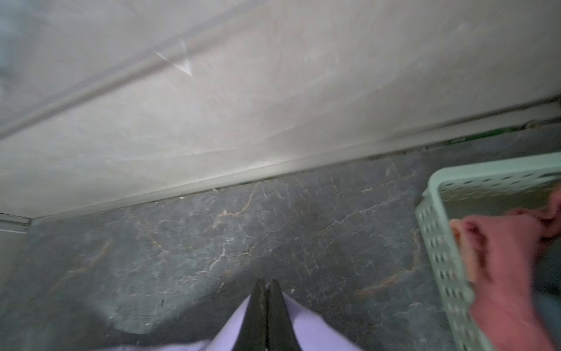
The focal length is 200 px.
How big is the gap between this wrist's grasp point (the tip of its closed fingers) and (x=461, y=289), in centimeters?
17.8

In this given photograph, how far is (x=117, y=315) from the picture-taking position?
1.142 feet

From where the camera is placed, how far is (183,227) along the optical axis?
36.9 cm

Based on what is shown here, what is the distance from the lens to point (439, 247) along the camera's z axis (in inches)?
7.91

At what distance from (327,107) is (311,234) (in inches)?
6.61

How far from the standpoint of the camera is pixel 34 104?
8.80 inches

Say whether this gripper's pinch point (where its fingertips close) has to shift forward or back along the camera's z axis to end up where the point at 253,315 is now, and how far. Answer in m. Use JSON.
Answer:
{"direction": "back", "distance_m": 0.024}

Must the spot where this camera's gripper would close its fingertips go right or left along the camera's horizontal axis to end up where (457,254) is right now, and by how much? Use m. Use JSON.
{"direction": "right", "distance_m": 0.159}

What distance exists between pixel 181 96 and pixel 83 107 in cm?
11.9

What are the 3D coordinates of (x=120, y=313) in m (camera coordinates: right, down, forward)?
(-0.261, 0.227, 0.347)

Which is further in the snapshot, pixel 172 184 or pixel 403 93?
pixel 172 184

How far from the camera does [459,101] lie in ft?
0.838

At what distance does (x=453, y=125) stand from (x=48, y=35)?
1.589 feet

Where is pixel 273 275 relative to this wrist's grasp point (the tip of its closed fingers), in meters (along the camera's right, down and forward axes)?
(0.008, 0.085, 0.192)

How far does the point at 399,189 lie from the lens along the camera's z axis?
273 millimetres

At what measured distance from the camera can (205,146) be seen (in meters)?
0.314

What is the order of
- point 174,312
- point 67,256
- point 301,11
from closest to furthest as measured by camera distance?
point 301,11, point 174,312, point 67,256

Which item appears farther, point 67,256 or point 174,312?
point 67,256

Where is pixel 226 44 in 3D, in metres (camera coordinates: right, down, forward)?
(-0.038, -0.112, 0.178)

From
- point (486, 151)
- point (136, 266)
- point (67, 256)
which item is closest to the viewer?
point (486, 151)

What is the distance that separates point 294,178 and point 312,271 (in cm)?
13.4

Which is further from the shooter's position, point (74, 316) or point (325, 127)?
point (74, 316)

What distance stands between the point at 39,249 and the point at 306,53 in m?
0.735

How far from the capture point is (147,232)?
0.392 metres

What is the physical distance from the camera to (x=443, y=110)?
0.887 feet

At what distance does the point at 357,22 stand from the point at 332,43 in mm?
23

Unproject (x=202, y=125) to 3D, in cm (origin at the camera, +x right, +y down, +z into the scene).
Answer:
(-9.0, -6.4, 27.0)
